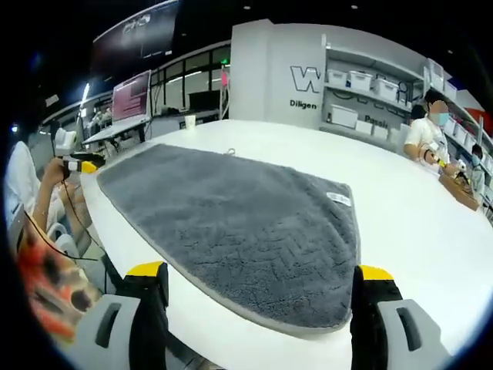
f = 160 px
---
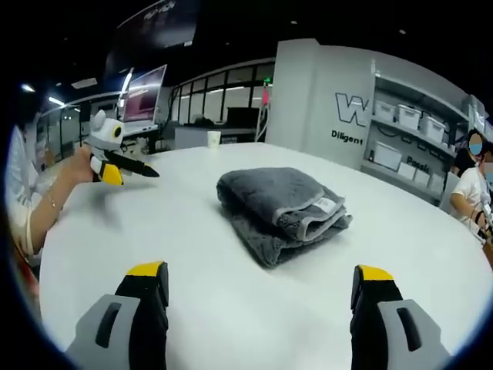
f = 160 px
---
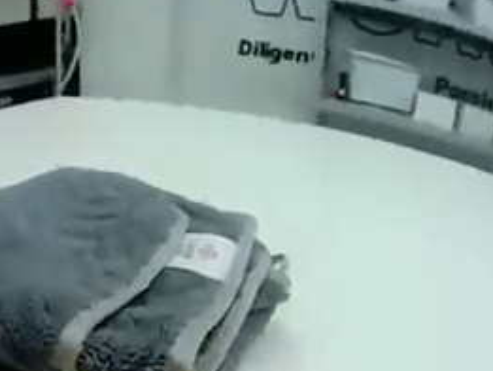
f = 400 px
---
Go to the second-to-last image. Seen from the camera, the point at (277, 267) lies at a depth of 19.0 centimetres.
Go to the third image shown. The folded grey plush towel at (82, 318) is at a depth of 11.7 centimetres.
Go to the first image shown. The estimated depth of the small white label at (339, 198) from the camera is 29.4 centimetres.
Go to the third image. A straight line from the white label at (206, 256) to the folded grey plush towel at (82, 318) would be 8.0 centimetres long.
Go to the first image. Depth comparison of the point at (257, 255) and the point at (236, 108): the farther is the point at (236, 108).
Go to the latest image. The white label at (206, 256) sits 18.8 centimetres from the camera.
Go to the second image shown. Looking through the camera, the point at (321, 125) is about 228.4 centimetres away.
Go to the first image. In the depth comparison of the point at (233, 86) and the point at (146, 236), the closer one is the point at (146, 236).
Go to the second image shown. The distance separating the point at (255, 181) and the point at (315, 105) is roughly 261.3 centimetres.
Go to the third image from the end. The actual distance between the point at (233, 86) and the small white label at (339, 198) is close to 294.7 centimetres.
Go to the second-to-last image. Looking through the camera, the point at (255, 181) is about 23.9 centimetres away.
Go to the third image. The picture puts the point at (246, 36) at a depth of 251.7 centimetres.
